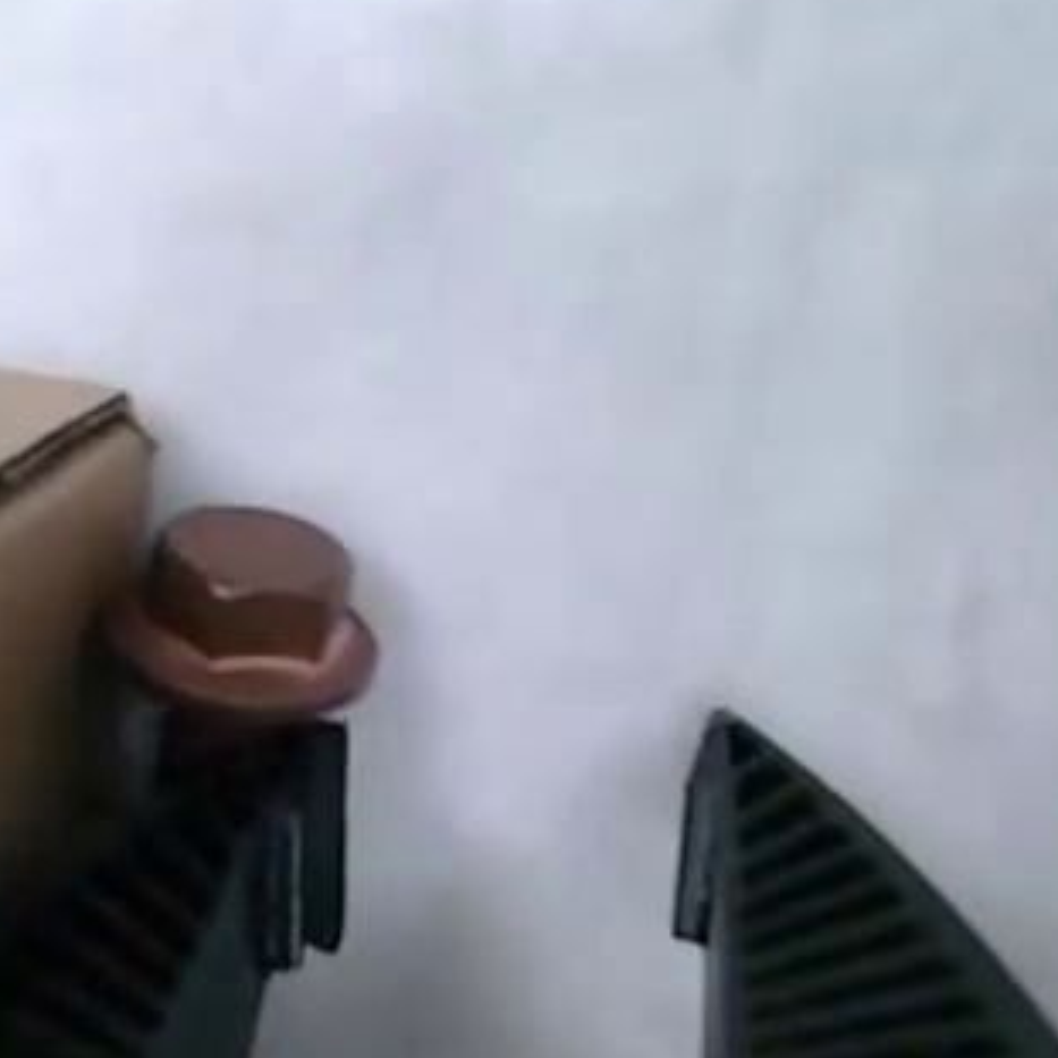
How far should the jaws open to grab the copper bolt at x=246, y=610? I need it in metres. Somewhere near 0.020 m.
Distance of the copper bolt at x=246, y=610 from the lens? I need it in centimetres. About 11.4 cm.
